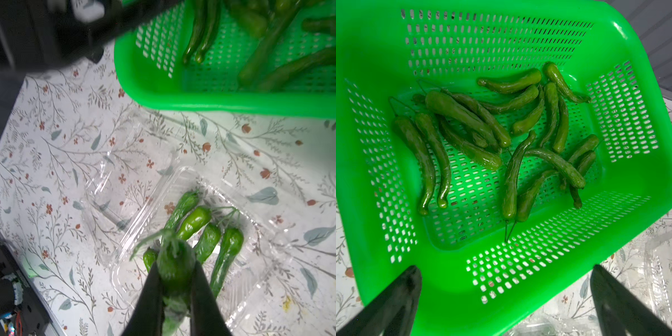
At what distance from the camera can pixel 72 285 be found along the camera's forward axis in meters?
0.33

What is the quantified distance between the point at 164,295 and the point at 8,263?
1.526 feet

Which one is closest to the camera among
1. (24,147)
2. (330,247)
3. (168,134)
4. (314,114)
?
(314,114)

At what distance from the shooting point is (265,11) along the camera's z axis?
0.21 metres

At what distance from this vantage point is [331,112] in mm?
115

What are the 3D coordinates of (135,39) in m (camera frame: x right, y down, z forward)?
(-0.033, -0.128, 0.201)

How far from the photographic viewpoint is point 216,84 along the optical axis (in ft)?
0.80

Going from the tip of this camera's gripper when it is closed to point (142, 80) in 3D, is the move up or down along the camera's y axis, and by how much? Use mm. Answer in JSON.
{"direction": "up", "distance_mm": 134}

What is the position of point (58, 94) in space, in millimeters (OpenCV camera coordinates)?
(-221, -139, 393)

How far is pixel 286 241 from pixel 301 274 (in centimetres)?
3.2

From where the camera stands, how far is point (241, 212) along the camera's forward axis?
223 mm

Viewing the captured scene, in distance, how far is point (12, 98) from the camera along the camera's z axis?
47.3 cm

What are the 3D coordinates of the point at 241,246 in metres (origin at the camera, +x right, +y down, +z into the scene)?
(0.082, 0.081, 0.206)

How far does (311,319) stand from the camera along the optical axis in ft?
0.61

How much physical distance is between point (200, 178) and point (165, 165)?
5.6 centimetres

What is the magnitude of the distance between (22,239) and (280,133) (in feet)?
1.62

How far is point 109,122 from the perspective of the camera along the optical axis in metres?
0.33

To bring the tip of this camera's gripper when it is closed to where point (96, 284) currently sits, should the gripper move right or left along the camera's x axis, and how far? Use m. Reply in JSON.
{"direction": "left", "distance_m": 0.118}

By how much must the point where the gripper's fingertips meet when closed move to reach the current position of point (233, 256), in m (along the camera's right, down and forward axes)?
(0.068, 0.044, 0.115)

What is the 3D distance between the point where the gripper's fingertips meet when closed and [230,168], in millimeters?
162

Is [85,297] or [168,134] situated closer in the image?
[168,134]

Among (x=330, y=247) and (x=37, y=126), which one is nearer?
(x=330, y=247)

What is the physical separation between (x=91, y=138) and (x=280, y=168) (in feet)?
0.98

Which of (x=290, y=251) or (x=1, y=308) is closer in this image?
(x=290, y=251)

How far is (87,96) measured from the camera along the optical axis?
35.5 centimetres

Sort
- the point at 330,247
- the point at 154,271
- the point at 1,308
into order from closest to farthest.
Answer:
the point at 154,271
the point at 330,247
the point at 1,308

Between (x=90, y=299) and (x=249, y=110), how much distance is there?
1.129 ft
